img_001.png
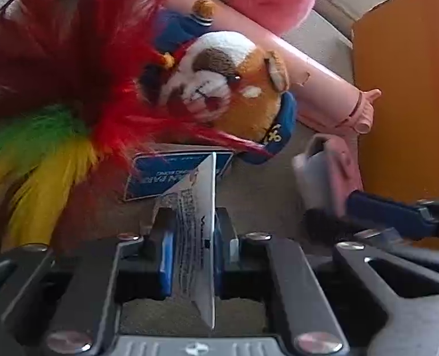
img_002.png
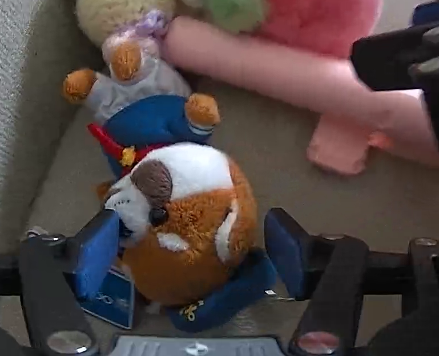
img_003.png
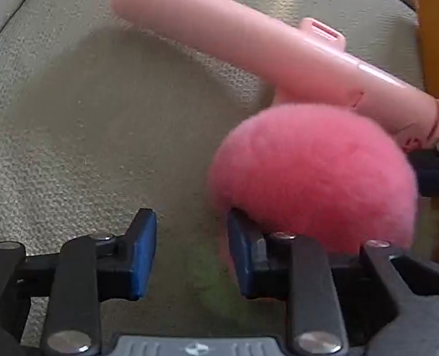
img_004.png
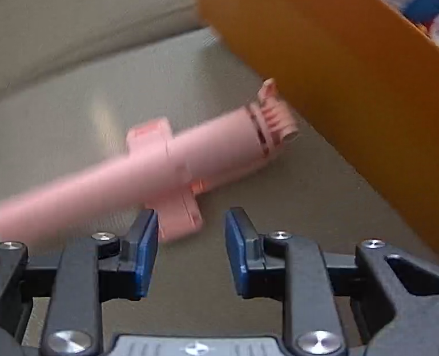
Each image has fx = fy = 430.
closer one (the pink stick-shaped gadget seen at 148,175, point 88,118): The pink stick-shaped gadget seen at 148,175.
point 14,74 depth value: 30 centimetres.
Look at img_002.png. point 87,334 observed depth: 7 centimetres.
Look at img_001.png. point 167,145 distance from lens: 21 centimetres.
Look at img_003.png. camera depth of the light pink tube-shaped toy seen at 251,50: 20 centimetres.
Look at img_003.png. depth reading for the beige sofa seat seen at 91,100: 20 centimetres.
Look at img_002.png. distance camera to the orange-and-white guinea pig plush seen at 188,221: 14 centimetres.
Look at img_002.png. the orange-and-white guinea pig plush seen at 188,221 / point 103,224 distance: 3 centimetres.
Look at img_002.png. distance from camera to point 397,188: 20 centimetres.
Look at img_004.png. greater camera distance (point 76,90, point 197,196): Point 76,90.
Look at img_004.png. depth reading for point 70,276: 8 centimetres.
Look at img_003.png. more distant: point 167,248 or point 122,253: Point 167,248.
